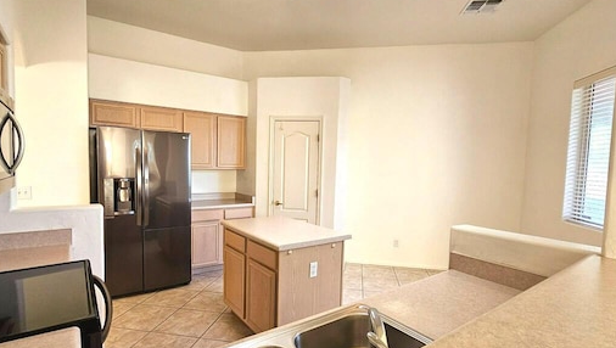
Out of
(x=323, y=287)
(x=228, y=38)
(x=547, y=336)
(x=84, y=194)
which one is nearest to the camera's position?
(x=547, y=336)

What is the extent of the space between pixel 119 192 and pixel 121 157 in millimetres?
339

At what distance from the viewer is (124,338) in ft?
7.95

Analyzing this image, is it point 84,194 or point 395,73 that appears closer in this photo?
point 84,194

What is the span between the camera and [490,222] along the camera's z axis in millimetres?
4127

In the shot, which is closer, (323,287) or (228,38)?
(323,287)

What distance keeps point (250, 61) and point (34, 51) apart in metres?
2.51

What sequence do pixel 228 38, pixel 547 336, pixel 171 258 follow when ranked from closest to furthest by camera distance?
1. pixel 547 336
2. pixel 171 258
3. pixel 228 38

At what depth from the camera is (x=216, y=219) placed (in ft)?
12.7

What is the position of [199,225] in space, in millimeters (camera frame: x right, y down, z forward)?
(-1287, 613, 3745)

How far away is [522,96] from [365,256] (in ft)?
9.11

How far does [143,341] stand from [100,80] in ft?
8.52

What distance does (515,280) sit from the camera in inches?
57.1

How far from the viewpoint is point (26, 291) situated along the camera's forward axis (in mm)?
1189

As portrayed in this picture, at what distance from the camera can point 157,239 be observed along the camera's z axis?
10.7 feet

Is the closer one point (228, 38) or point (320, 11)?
point (320, 11)

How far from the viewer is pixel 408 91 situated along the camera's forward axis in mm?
4287

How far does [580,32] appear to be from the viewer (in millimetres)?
3111

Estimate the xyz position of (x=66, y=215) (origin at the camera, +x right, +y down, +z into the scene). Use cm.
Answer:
(-151, 26, 197)

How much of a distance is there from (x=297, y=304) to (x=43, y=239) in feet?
5.39

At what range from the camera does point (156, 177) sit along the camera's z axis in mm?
3246

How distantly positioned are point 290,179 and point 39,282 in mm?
3109

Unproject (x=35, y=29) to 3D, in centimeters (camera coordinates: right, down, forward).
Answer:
(-225, -119, 263)
